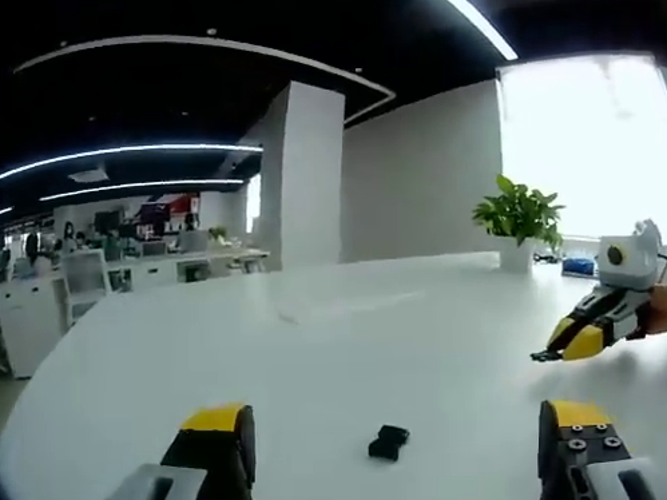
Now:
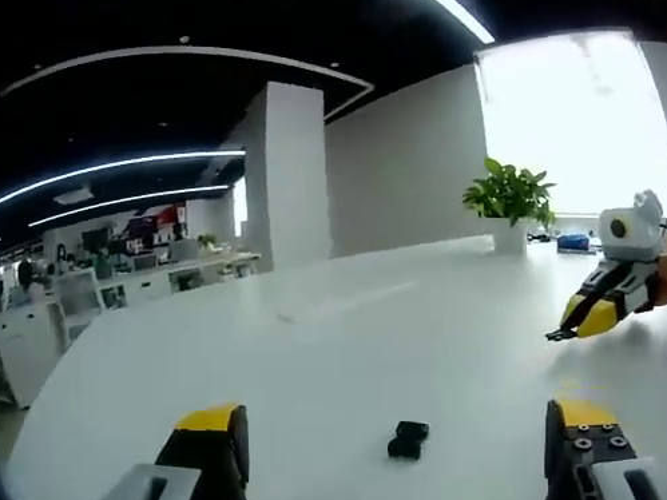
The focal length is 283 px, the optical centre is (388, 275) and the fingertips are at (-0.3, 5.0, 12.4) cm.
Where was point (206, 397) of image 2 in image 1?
[209, 392]
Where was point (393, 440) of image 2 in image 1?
[374, 442]
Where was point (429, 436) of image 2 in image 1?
[408, 441]
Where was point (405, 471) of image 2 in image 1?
[384, 471]
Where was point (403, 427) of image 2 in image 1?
[385, 430]
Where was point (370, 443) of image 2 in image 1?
[356, 443]
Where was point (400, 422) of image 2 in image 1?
[383, 426]
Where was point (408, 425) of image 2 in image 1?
[390, 429]
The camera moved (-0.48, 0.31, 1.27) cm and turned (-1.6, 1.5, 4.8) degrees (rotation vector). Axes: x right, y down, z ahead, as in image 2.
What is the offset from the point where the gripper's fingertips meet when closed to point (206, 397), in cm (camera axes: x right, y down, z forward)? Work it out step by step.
Match in image 1: (209, 392)
Lens distortion: too large to triangulate
Depth: about 19.6 cm
Right of the camera: about -16.2 cm
Down from the camera: about 10.9 cm
Offset = (right, down, depth) - fingertips = (-16.2, 10.9, 19.6) - (-0.3, 5.0, 12.4) = (-15.9, 5.9, 7.2) cm
Would closing now pinch that exact spot? no
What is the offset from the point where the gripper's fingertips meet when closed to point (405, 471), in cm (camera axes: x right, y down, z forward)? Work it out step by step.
Match in image 1: (384, 471)
Lens distortion: too large to triangulate
Depth: about 13.0 cm
Right of the camera: about 0.9 cm
Down from the camera: about 10.9 cm
Offset = (right, down, depth) - fingertips = (0.9, 10.9, 13.0) - (-0.3, 5.0, 12.4) = (1.2, 5.9, 0.6) cm
Would closing now pinch that exact spot? no
